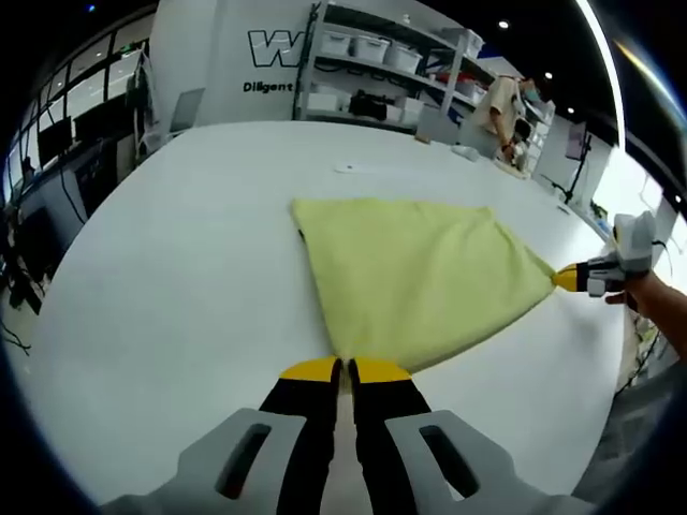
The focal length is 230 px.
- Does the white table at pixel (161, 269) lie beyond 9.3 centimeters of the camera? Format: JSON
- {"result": true}
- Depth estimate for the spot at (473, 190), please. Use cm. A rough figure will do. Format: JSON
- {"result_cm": 48}
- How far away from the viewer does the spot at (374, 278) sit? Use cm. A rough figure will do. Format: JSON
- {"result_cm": 19}
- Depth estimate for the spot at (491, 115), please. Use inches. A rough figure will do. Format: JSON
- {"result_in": 42}
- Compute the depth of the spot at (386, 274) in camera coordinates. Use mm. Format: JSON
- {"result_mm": 196}
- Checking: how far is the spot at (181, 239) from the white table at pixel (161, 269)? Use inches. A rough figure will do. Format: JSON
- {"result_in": 2}
